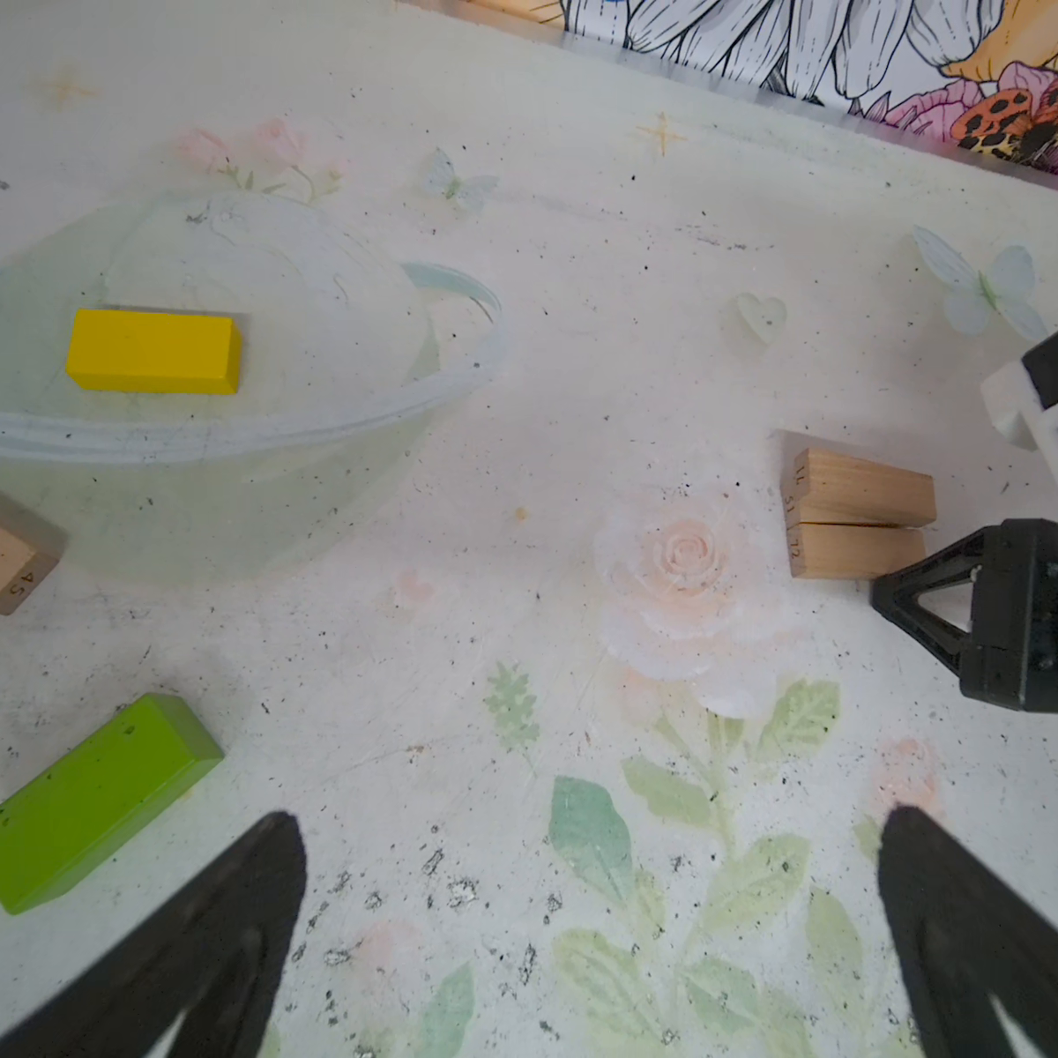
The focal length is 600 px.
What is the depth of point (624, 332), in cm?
33.8
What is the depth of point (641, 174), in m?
0.378
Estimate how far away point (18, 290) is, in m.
0.267
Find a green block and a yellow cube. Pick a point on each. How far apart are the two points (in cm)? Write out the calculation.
Green block: pixel (85, 806), depth ~ 19.4 cm
Yellow cube: pixel (132, 350), depth ~ 25.6 cm
Offset across the image ~ 15.8 cm
Depth offset = 25.6 - 19.4 = 6.2 cm
Total distance = sqrt(offset across the image**2 + depth offset**2) = sqrt(15.8**2 + 6.2**2) = 17.0 cm
